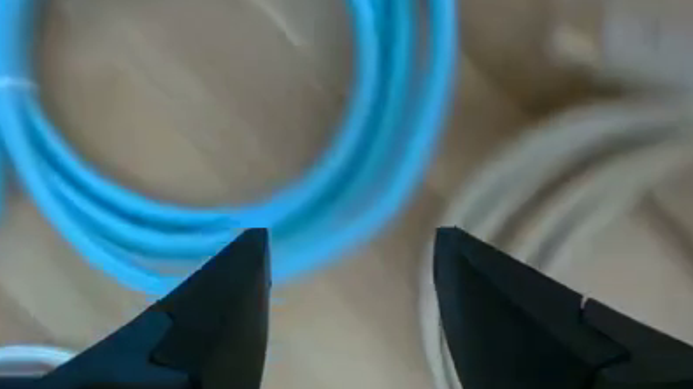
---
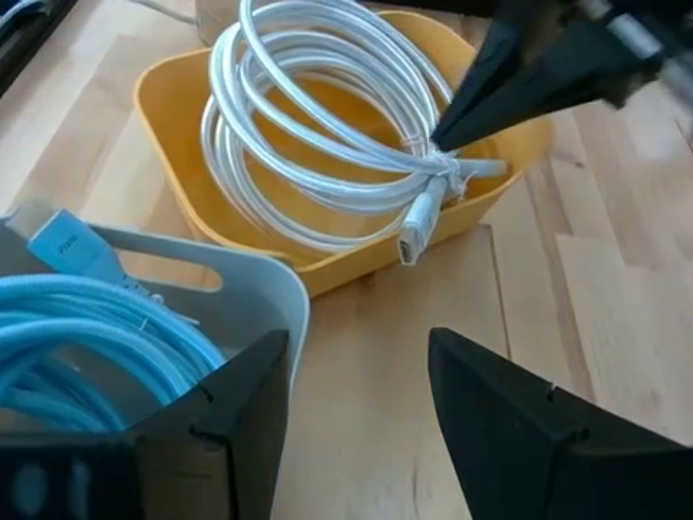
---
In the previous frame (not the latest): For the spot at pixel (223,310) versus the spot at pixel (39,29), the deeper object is the spot at pixel (39,29).
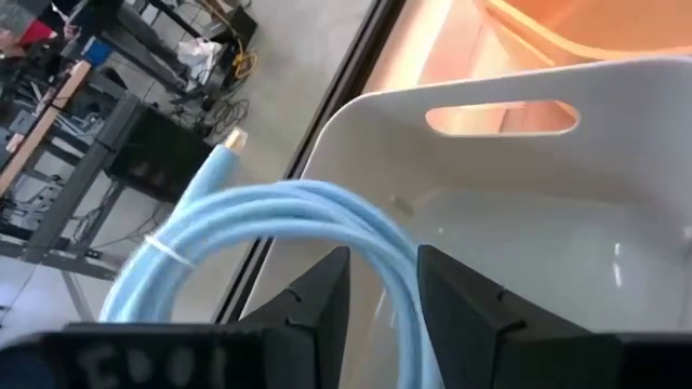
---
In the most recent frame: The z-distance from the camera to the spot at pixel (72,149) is 226.4 centimetres.
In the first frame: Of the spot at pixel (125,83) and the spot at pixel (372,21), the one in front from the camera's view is the spot at pixel (372,21).
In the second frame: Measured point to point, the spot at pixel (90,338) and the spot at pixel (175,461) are 12.8 centimetres apart.
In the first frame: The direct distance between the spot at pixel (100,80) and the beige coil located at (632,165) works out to 15.5 centimetres.
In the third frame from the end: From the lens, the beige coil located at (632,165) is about 15.8 centimetres away.
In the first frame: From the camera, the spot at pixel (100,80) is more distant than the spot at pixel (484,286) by 7.9 centimetres.
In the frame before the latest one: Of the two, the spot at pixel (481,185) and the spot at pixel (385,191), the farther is the spot at pixel (481,185).
